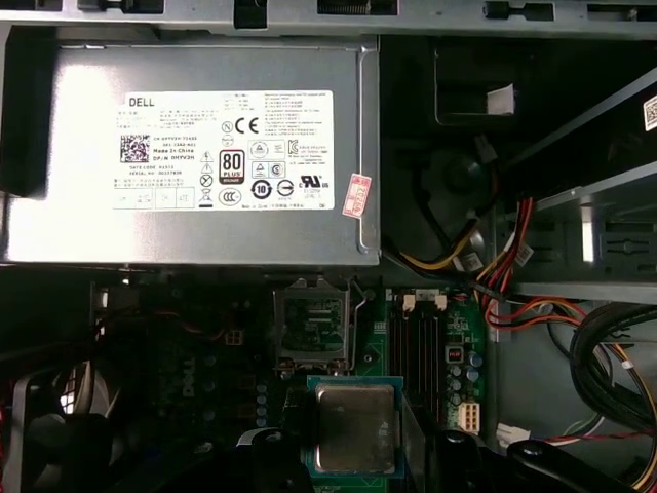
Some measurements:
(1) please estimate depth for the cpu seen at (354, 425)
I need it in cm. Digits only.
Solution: 15.3
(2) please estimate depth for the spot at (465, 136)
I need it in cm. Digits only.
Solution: 28.4
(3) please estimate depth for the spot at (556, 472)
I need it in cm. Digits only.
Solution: 9.4
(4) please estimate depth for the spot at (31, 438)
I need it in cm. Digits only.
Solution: 13.8
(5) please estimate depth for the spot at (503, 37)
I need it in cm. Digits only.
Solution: 14.0
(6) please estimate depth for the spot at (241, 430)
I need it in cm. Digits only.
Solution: 27.0
